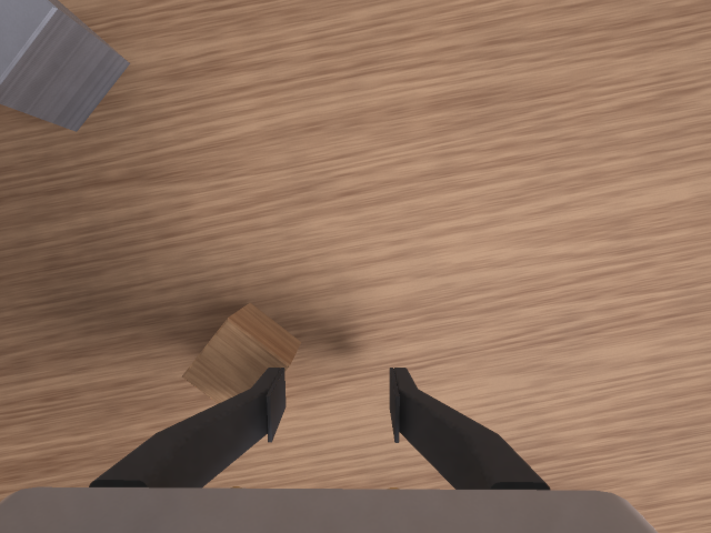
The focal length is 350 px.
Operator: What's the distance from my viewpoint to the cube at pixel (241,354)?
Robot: 0.150 meters
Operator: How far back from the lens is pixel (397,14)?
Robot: 0.169 meters
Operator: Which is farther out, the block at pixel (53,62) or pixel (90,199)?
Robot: Pixel (90,199)
